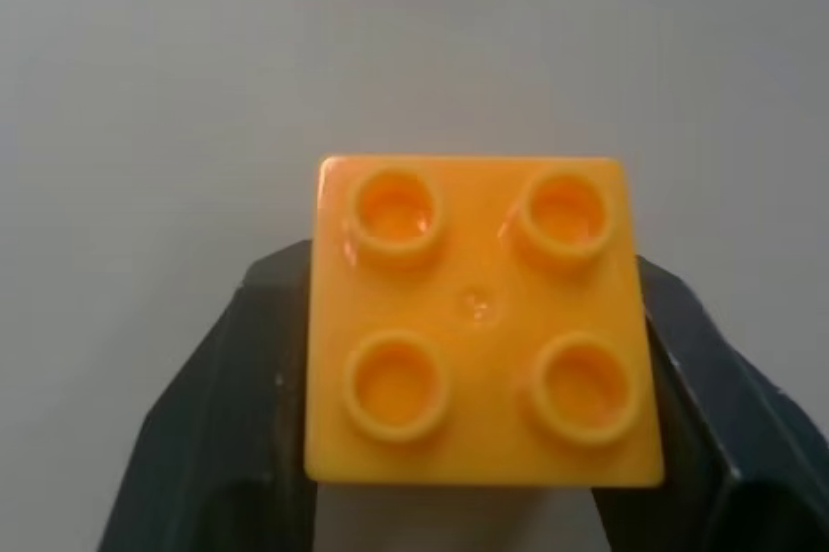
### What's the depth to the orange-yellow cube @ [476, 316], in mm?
70 mm.

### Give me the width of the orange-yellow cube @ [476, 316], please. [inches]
Best guess: 1.3 in.

